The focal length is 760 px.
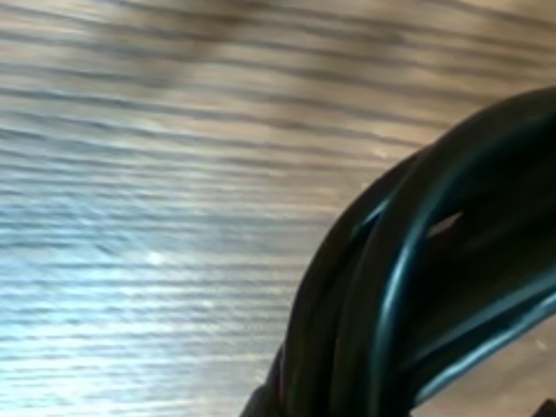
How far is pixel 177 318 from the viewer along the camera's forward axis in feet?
0.614

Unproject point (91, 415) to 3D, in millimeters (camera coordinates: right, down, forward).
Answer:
(-45, 51, 193)

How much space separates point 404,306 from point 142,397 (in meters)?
0.124

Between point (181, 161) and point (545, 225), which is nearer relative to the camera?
point (545, 225)

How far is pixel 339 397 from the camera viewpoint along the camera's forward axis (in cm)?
8.5

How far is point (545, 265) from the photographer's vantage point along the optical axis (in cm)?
8.5

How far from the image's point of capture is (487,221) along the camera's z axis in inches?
3.46

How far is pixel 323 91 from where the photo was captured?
0.170 metres

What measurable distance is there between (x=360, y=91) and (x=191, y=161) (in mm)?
42

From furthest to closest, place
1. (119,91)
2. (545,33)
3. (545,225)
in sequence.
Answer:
1. (545,33)
2. (119,91)
3. (545,225)

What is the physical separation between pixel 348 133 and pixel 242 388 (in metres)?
0.075

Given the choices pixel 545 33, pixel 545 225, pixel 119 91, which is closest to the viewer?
pixel 545 225

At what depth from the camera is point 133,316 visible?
7.20 inches

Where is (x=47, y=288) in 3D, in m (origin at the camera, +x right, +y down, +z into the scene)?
(-0.050, 0.017, 0.173)

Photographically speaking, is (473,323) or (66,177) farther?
(66,177)

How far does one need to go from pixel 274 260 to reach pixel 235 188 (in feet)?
0.076

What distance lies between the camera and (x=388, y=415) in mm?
84

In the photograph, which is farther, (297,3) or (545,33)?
(545,33)

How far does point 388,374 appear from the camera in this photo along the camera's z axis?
85 millimetres

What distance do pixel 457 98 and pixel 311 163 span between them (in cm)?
4.0

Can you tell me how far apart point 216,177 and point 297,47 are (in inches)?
1.36

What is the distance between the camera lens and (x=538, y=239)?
0.086m

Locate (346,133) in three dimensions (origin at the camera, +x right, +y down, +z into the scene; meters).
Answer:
(0.016, -0.018, 0.177)
